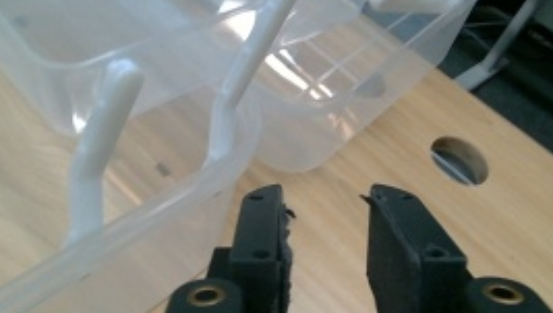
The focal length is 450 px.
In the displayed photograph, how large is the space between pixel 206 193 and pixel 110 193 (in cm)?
11.7

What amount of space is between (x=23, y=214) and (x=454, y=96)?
1.144ft

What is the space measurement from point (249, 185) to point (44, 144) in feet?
0.422

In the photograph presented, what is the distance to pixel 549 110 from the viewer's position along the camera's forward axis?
156.2cm

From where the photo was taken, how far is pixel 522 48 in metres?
1.790

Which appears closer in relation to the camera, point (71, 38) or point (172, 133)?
point (172, 133)

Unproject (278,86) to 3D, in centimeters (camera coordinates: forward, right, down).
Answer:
(36.2, 0.2, -5.5)

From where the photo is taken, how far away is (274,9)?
184 mm

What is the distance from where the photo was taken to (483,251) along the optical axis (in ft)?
0.983

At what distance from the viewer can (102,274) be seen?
0.553 ft

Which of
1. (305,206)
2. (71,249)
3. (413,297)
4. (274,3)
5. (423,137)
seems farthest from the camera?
(423,137)

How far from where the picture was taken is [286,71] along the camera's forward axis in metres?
0.376

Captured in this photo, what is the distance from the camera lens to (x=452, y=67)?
1.604m

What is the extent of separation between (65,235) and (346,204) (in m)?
0.172

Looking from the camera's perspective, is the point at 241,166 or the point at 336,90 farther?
the point at 336,90

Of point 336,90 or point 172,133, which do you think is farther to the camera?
point 336,90

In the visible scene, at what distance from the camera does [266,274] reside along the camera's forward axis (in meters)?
0.073

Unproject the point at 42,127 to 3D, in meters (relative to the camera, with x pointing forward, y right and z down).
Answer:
(0.289, -0.147, -0.018)

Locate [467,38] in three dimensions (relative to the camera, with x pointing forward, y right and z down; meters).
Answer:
(1.741, 0.733, -0.451)

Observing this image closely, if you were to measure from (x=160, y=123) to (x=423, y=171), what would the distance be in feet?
0.638

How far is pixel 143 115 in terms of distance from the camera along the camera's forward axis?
31.0cm

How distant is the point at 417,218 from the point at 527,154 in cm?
34.5

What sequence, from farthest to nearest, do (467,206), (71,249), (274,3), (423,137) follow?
(423,137), (467,206), (274,3), (71,249)
